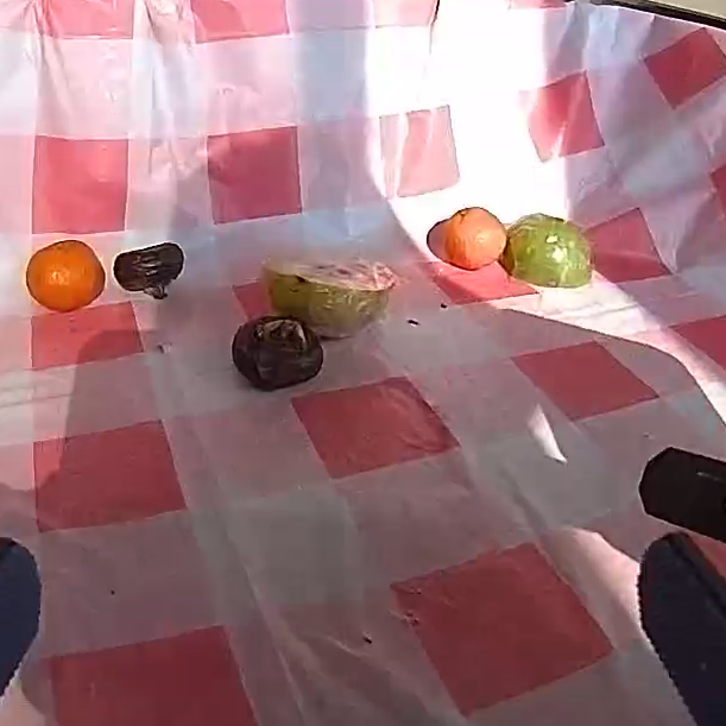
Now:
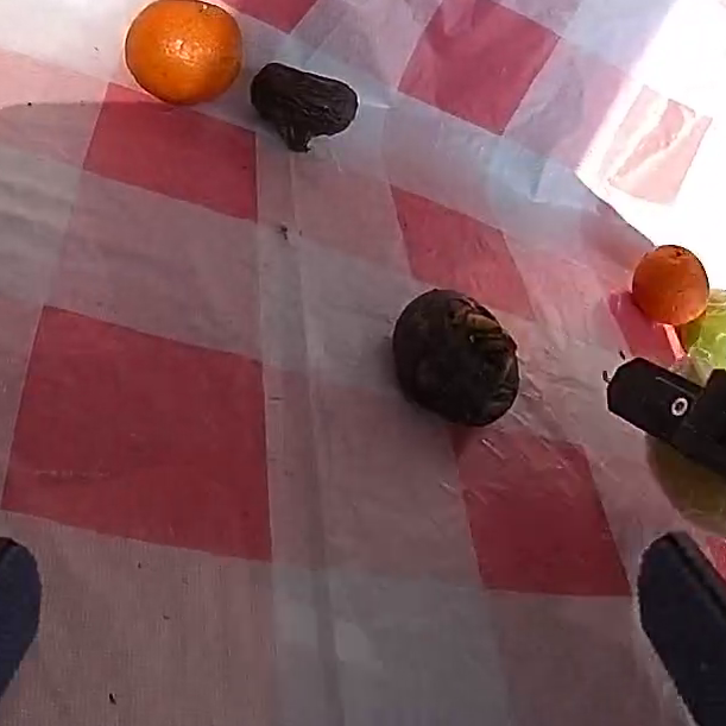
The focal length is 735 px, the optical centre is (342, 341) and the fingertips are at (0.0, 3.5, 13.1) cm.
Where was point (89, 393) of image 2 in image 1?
[68, 471]
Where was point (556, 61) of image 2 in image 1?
[305, 141]
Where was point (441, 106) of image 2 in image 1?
[249, 216]
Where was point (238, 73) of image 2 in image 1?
[102, 272]
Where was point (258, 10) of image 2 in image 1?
[95, 226]
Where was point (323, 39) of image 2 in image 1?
[146, 221]
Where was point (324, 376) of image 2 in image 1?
[203, 409]
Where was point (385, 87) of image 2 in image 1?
[204, 226]
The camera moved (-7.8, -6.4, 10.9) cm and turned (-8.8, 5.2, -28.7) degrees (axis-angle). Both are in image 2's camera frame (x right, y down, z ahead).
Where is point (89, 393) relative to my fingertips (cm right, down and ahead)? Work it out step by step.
Same point in image 1: (68, 471)
Lens distortion: significant, but it mostly cancels in the depth
Without the rotation = (68, 471) rotated by (8.8, -5.2, 28.7) degrees = (-10, 195)
Disparity in y = 195 - 393 = -198 px
Pixels from centre = 195 - 341 = -146 px
Depth = (focal length · move down - pixels from centre · move ahead) / disparity = (735 · (-6.4) - (-146) · 10.9) / (-198) = (-4704 - (-1591.4)) / (-198) = -3112.6 / (-198) = 15.7 cm
Right of the camera ≈ -5.6 cm
Down from the camera ≈ 1.2 cm
From the fingertips = (right, down, depth) - fingertips = (-5.6, 1.2, 15.7) - (0.0, 3.5, 13.1) = (-5.6, -2.3, 2.6) cm
Between the fingers? no
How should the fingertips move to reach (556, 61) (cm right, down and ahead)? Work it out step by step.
Same point in image 1: (305, 141)
Lens distortion: too large to triangulate
Depth ≈ 30.2 cm
Right of the camera ≈ 9.6 cm
Down from the camera ≈ -12.5 cm
From the fingertips = (right, down, depth) - fingertips = (9.6, -12.5, 30.2) - (0.0, 3.5, 13.1) = (9.6, -16.0, 17.1) cm
Between the fingers? no
